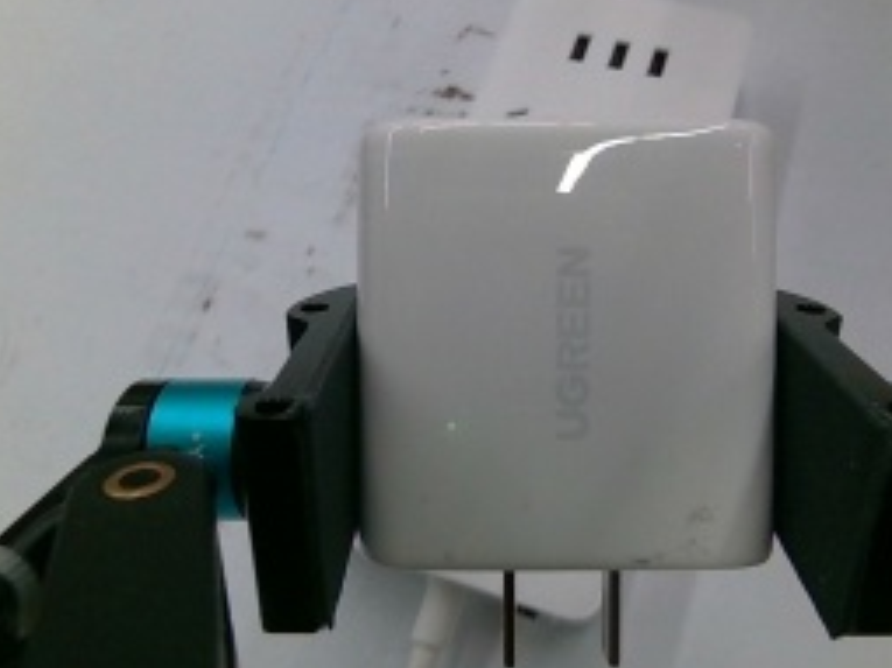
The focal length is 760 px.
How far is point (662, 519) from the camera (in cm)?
9.0
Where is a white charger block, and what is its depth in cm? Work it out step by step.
Location: (564, 274)
Edge pixels: (568, 124), (568, 568)
Span in pixels = 568 − 124 = 444 px
Actual span ≈ 5.2 cm
Depth = focal length × actual span ÷ span in pixels = 760 × 5.2 ÷ 444 = 8.9 cm
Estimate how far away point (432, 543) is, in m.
0.09
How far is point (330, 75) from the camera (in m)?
0.31
